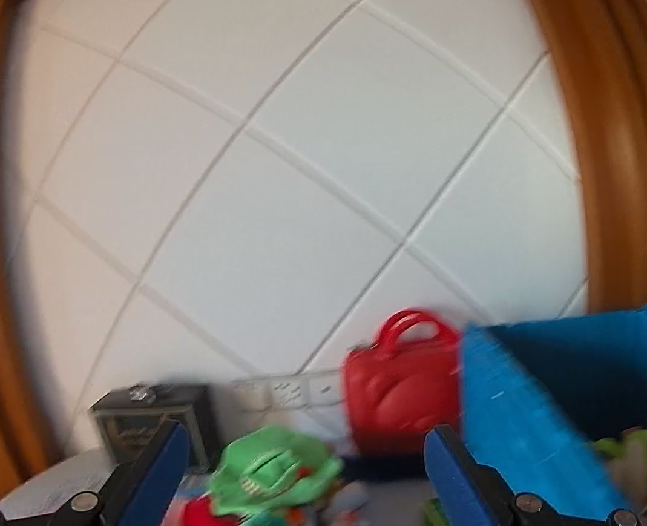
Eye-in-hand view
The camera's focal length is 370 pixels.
1. When you look at this photo, can you tell me which of the two, the blue bin located at (547,404) or the green hat located at (275,467), is positioned farther away from the camera that took it?
The green hat, it's more distant.
2. The red bag located at (399,385) vs the point at (402,59): is the first one nearer the camera? Return a boolean.
true
3. distance from camera to the point at (291,195)?
0.765 m or so.
4. What is the Euclidean distance between the green hat located at (275,467) and the red bag located at (399,385)?
It's about 0.260 m.
